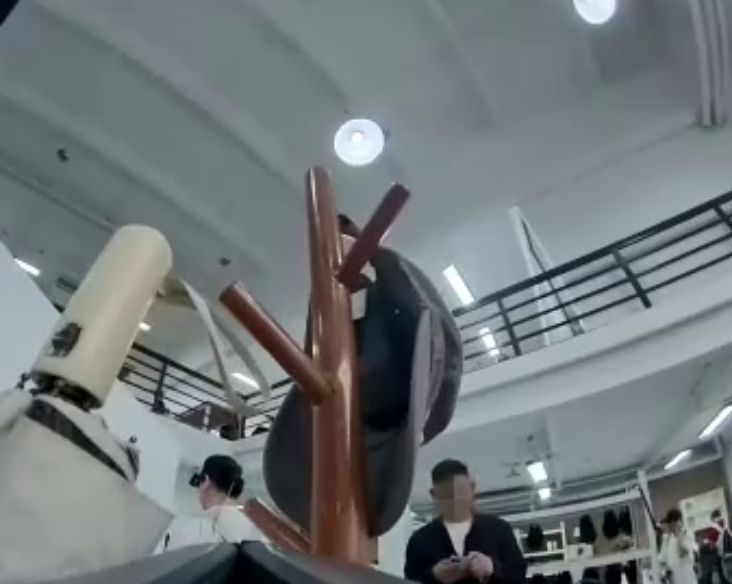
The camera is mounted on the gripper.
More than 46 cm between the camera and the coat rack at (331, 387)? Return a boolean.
false
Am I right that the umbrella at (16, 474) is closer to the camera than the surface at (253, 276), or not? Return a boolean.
true
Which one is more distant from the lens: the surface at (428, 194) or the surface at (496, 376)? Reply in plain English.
the surface at (428, 194)
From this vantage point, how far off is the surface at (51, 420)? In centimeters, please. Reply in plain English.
Looks like 5.5 cm.
